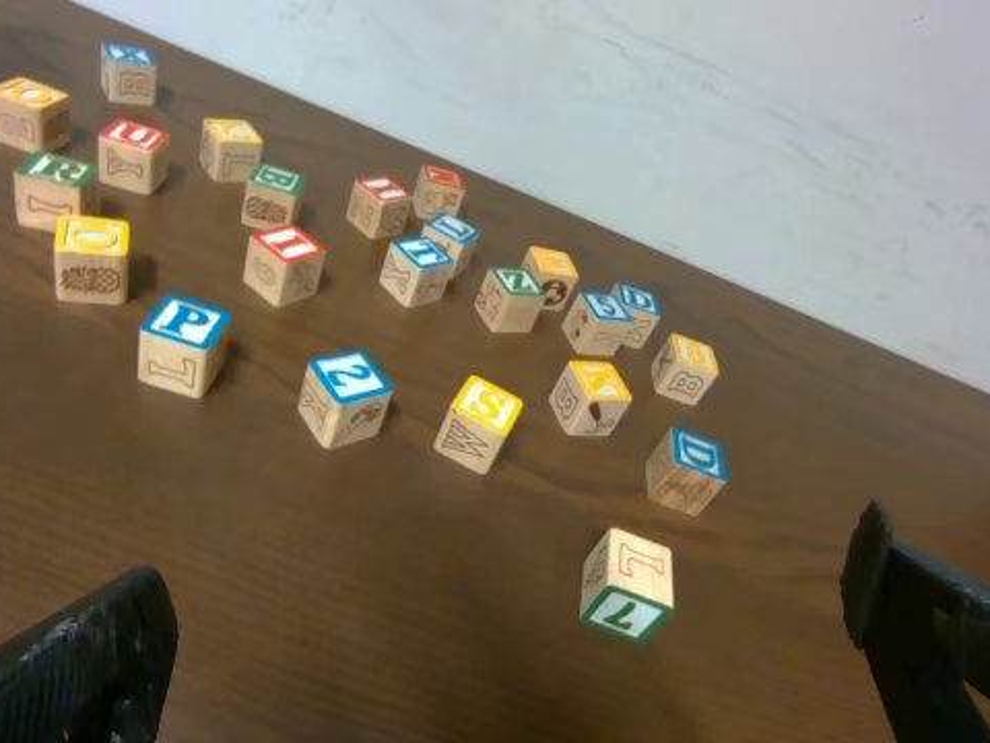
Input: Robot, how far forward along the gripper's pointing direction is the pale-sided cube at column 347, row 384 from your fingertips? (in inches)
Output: ~7.7 inches
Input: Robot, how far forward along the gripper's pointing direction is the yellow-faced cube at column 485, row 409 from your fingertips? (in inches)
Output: ~8.3 inches
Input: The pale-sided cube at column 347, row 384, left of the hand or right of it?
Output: left
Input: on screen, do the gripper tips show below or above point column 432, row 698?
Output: above
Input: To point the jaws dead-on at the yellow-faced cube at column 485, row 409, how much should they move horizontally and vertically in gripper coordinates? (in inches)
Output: left: 0.2 inches, down: 3.1 inches
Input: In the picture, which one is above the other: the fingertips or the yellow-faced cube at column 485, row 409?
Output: the yellow-faced cube at column 485, row 409
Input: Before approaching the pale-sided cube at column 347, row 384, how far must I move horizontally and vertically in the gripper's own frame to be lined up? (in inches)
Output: left: 2.6 inches, down: 2.3 inches
